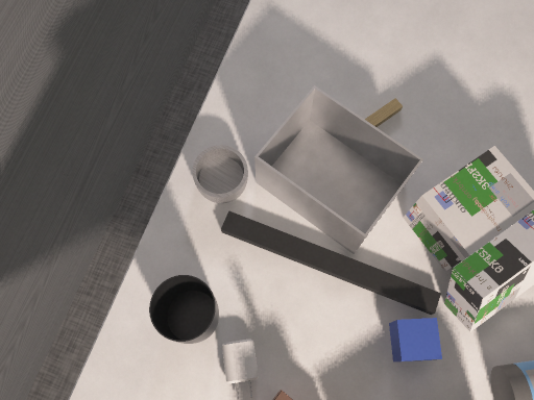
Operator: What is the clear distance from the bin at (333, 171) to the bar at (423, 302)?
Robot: approximately 0.8 cm
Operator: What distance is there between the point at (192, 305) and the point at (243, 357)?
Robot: approximately 7.2 cm
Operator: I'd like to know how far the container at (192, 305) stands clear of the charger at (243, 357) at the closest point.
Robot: approximately 1.4 cm
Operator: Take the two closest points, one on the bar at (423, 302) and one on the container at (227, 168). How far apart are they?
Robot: approximately 1.1 cm
